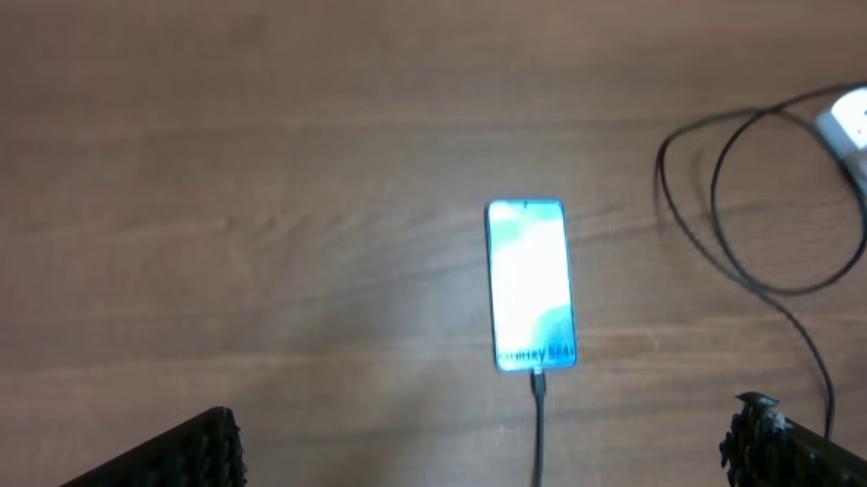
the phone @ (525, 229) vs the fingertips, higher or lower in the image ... higher
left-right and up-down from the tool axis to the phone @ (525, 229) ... right 5.2 cm and down 9.7 cm
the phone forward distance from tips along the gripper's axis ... 35.0 cm
